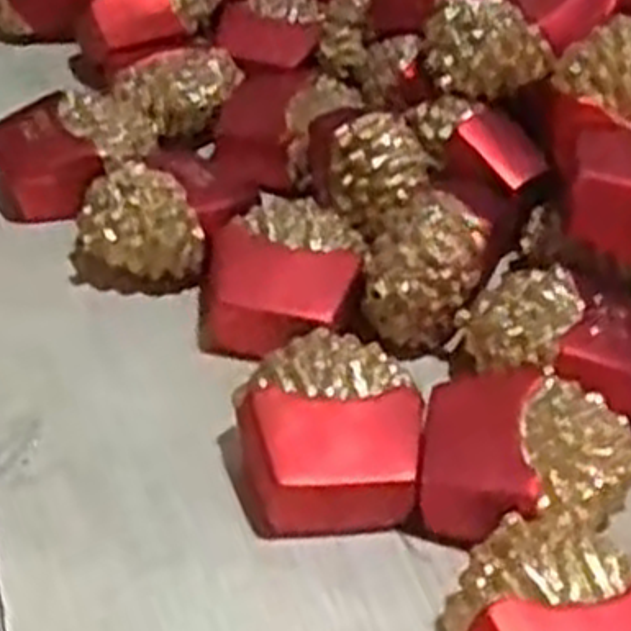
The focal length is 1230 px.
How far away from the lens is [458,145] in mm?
598

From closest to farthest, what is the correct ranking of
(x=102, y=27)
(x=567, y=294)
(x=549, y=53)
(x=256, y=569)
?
1. (x=256, y=569)
2. (x=567, y=294)
3. (x=549, y=53)
4. (x=102, y=27)

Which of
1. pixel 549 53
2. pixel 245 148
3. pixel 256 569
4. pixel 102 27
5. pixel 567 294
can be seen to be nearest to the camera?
pixel 256 569

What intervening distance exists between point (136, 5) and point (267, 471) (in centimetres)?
36.1

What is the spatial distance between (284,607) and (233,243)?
16.9 centimetres

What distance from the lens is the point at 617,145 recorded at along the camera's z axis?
0.56 metres

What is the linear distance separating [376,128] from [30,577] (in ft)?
0.85

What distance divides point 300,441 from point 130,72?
0.30 meters

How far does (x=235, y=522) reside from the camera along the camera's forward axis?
1.586ft

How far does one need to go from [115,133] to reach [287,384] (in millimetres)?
222

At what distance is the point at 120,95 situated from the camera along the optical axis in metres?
0.68

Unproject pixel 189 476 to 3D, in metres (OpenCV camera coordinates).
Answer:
(-0.051, 0.065, 0.505)

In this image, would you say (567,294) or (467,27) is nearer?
(567,294)

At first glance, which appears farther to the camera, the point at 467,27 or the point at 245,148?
the point at 245,148

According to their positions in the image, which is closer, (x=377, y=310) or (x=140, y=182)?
(x=377, y=310)

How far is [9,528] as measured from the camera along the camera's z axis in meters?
0.48

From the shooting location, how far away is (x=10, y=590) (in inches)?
17.94

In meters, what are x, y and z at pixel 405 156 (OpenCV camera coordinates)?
(0.043, -0.076, 0.583)

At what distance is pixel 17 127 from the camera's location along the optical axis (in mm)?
643

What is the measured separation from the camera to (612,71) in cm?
56.3

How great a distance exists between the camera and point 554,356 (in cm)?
51.2

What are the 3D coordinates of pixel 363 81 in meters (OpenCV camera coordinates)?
(0.026, -0.127, 0.662)

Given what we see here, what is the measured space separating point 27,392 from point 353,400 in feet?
0.53
